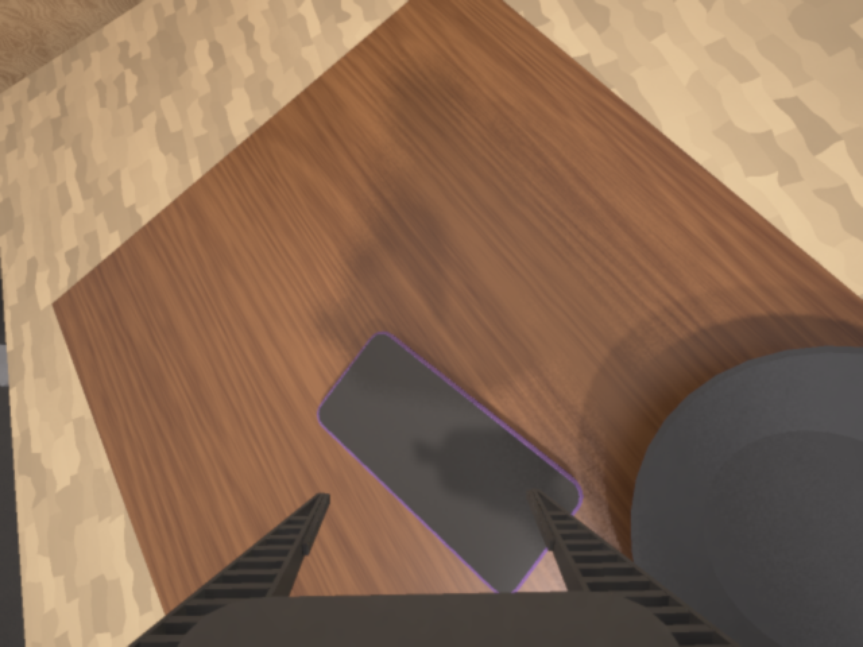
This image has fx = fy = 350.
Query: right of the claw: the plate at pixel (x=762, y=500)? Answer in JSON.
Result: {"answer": true}
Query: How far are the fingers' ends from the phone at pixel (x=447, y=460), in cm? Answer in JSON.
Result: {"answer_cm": 6.0}
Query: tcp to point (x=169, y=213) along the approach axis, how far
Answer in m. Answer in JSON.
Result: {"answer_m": 0.174}
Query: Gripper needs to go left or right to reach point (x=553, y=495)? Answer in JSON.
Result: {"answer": "right"}
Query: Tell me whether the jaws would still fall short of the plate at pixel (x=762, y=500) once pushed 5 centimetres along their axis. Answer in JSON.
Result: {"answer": false}
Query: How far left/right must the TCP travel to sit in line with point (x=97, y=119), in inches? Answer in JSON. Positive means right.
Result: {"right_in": -12.2}
